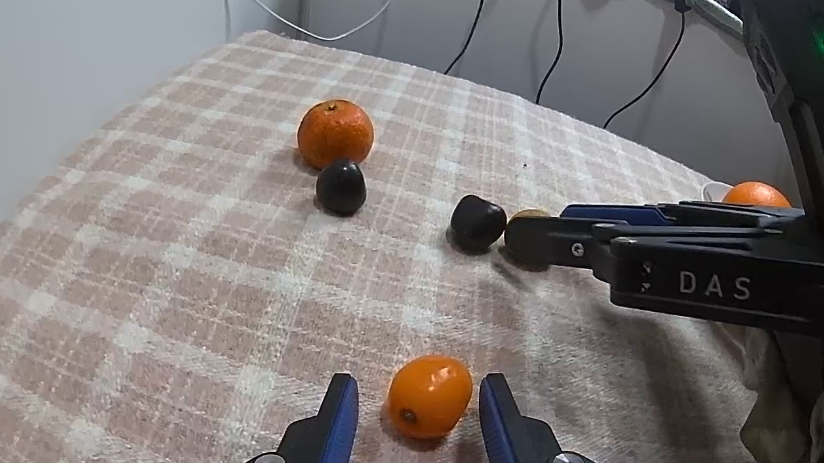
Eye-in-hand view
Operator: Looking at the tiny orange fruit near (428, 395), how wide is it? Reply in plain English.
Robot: Width-wise, the tiny orange fruit near (428, 395) comes in at 23 mm.
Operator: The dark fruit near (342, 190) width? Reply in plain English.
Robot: The breadth of the dark fruit near (342, 190) is about 22 mm.
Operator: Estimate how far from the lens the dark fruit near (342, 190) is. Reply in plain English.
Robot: The distance between the camera and the dark fruit near (342, 190) comes out to 176 mm.
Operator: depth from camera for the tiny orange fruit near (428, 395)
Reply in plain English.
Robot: The distance between the camera and the tiny orange fruit near (428, 395) comes out to 114 mm.
